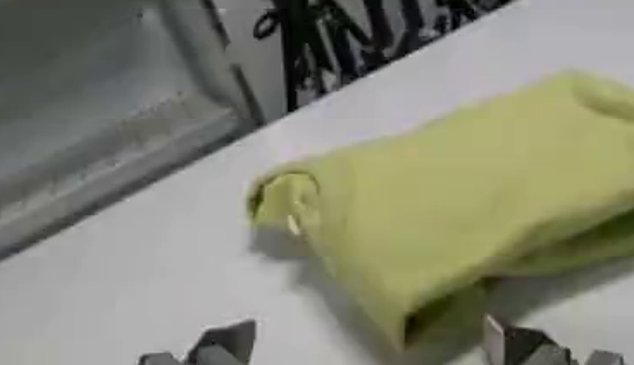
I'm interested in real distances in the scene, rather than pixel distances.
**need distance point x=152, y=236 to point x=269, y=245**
Best guess: 14.4 centimeters.

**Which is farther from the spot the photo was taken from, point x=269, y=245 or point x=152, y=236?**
The farther one is point x=152, y=236.

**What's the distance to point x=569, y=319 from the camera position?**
Looks like 22.2 centimeters.

